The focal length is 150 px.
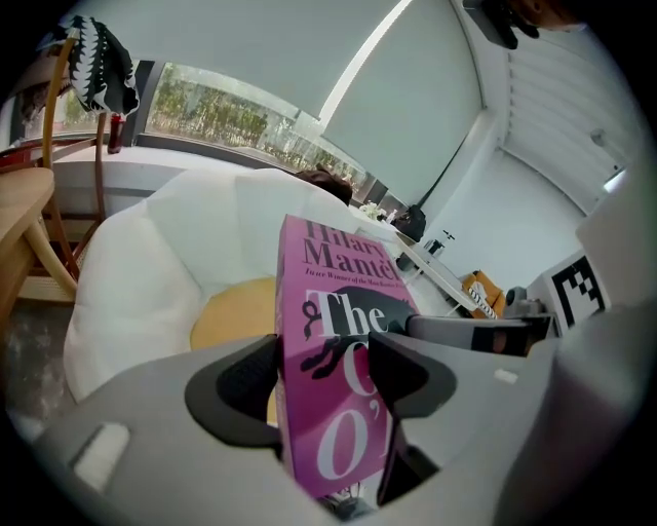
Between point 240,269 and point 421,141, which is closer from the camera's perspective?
point 240,269

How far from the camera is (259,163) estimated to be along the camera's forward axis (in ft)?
2.301

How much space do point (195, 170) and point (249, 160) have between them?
45.7cm

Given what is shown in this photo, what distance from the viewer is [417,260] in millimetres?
574

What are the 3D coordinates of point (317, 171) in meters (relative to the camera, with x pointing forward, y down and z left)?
(0.772, -0.486, 0.035)

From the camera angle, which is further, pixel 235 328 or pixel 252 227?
pixel 252 227

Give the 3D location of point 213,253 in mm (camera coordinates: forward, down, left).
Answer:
(326, -17, 267)

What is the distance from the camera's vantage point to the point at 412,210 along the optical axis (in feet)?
5.590

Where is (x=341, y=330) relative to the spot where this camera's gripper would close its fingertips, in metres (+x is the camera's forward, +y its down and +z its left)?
(0.005, 0.001, -0.005)

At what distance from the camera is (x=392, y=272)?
18.1 cm

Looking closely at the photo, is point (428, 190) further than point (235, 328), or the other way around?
point (428, 190)

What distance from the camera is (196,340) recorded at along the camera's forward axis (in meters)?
0.215

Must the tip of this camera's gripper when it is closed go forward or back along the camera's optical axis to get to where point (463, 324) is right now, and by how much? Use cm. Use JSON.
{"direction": "back", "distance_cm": 1.9}

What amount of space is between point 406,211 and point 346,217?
1.631m

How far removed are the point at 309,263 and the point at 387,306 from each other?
8.7 centimetres

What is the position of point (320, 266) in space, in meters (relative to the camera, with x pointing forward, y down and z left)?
(0.139, 0.006, 0.003)

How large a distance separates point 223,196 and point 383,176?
1.160 m

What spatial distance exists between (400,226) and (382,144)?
1.047 metres

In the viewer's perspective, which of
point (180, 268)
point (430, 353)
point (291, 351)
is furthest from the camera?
point (180, 268)

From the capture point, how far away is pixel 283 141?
69.1cm

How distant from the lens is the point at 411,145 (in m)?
0.990

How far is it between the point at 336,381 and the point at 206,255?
37.2cm

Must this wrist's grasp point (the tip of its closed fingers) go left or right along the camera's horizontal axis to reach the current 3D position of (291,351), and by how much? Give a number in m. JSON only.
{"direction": "left", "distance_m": 0.031}

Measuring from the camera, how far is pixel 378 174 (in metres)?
1.049

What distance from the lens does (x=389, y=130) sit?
2.642 feet

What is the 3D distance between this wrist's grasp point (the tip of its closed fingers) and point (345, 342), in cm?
1.3

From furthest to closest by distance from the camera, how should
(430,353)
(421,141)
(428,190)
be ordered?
(428,190), (421,141), (430,353)
